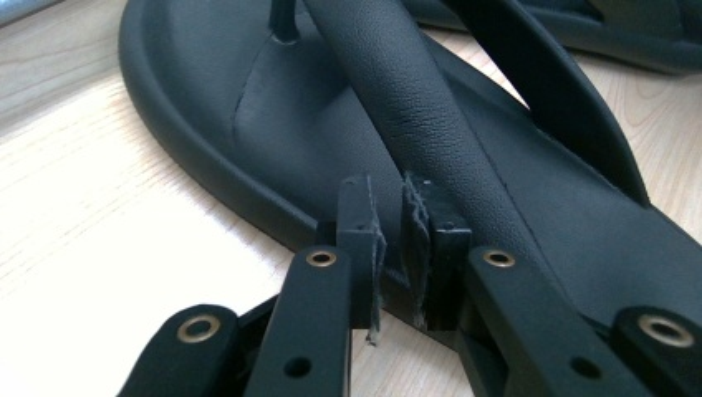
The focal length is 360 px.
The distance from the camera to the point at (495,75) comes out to 194 mm.
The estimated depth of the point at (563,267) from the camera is 132 mm.
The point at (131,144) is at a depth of 132 mm.
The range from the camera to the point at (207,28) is 144 mm.
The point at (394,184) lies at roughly 137 mm from the camera.
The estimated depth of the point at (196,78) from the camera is 129 mm.
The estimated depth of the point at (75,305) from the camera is 109 mm.
